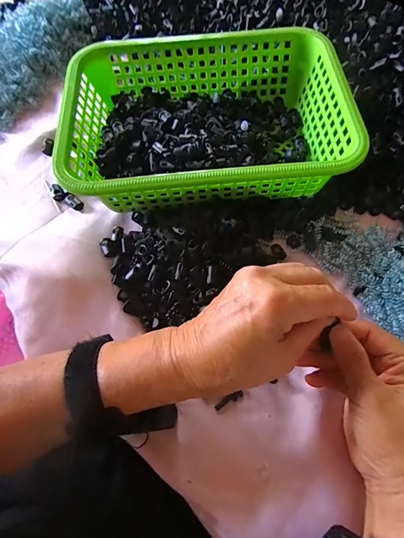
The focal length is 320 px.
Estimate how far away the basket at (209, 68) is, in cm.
37.4
